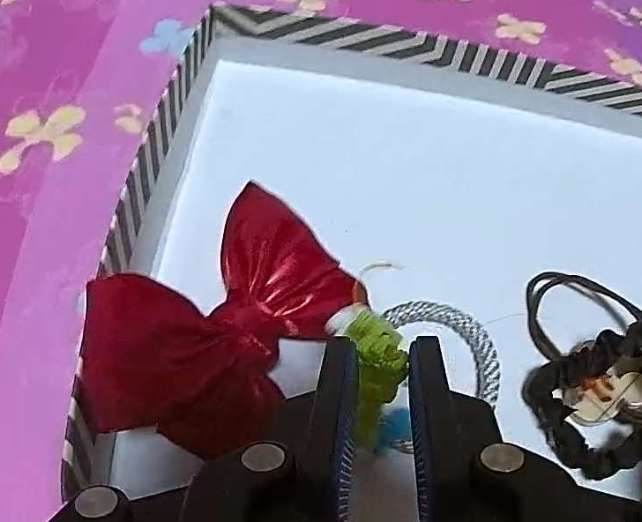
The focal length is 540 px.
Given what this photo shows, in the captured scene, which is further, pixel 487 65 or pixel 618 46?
pixel 618 46

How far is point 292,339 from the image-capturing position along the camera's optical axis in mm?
191

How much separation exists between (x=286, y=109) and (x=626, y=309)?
7.34 inches

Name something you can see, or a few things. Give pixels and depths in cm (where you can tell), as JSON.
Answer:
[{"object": "white tray", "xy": [474, 63], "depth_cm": 25.5}, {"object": "red bow", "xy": [244, 328], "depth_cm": 17.4}, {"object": "multicoloured crocheted band", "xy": [376, 352]}]

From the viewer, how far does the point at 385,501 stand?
0.554 ft

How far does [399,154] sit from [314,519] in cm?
19.8

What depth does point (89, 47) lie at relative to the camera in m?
0.264

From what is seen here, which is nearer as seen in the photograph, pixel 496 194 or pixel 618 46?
pixel 496 194

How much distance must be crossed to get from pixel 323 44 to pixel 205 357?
167 millimetres

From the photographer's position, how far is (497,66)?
10.02 inches

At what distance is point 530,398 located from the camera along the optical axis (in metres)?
0.186

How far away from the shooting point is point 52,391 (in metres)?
0.175

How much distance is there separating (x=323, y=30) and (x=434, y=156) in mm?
82

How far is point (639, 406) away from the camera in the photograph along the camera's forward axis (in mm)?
179

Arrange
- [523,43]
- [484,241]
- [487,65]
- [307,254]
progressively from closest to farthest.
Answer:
[307,254]
[484,241]
[487,65]
[523,43]

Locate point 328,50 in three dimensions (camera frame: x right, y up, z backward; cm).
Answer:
(0.2, 10.4, -25.6)

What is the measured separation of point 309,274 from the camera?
19.4 centimetres

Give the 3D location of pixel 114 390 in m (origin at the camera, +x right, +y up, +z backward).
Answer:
(-0.059, -0.037, -0.144)
